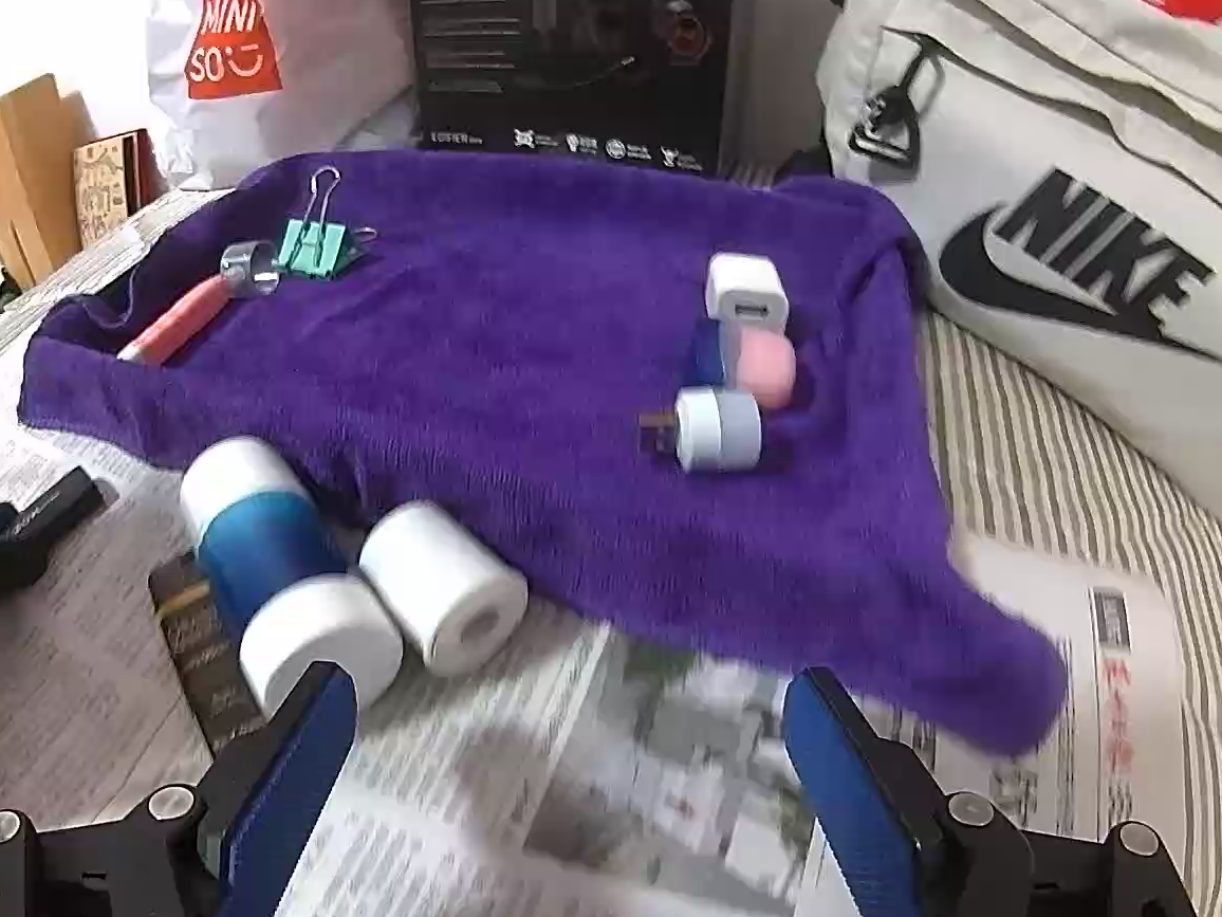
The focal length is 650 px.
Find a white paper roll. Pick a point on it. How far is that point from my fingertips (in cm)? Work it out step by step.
Where the fingertips would meet: at (575, 679), depth: about 12.9 cm
White paper roll: at (441, 584), depth: about 13.9 cm
Ahead = object depth - fingertip depth = 13.9 - 12.9 = 1.0 cm
Right of the fingertips: about -2.9 cm
Down from the fingertips: about -1.8 cm
Distance = sqrt(ahead^2 + right^2 + down^2) = sqrt(1.0^2 + (-2.9)^2 + (-1.8)^2) = 3.6 cm
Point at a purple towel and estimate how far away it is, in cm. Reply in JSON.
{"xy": [482, 364], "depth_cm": 23.1}
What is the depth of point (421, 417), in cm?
21.2
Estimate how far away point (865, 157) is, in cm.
25.0
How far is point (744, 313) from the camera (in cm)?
22.6
